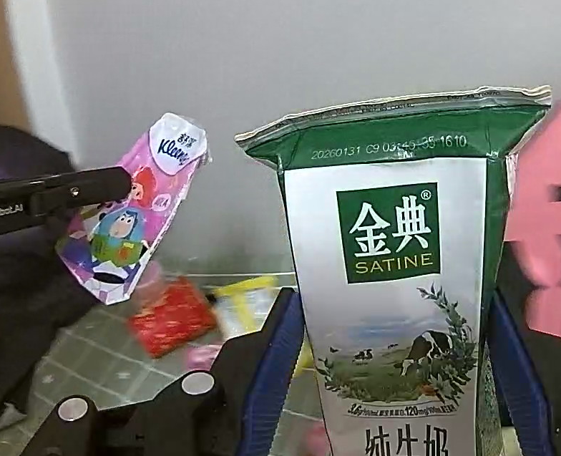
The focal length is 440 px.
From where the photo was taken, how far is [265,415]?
0.283ft

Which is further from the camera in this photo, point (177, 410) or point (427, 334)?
point (427, 334)

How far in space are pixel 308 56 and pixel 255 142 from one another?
0.274 metres

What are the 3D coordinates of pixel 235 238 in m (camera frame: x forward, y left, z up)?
(0.532, 0.054, -0.013)

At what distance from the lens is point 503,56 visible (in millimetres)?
274

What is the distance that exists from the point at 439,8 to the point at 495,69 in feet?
0.205

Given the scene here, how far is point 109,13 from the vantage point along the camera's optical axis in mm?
430

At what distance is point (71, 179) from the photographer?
214 millimetres

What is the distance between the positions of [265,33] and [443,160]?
312 mm

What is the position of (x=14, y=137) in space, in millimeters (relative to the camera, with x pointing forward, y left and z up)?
(517, 372, 108)

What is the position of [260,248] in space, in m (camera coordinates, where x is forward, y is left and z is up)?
(0.520, 0.023, -0.024)

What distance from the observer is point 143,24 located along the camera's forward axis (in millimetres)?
416

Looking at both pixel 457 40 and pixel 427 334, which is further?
pixel 457 40

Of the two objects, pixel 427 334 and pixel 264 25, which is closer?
pixel 427 334

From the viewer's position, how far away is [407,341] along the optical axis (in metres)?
0.105

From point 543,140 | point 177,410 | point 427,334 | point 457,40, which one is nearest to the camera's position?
point 177,410

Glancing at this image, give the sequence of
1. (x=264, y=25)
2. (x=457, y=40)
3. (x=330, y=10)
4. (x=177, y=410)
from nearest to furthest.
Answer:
(x=177, y=410) < (x=457, y=40) < (x=330, y=10) < (x=264, y=25)

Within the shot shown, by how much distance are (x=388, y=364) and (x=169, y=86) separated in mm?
409

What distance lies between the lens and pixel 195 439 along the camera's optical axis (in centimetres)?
7.0

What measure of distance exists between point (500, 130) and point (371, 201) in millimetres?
33

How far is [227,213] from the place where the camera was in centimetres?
51.3

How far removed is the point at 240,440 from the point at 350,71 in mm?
321

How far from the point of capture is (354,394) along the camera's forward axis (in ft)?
0.373
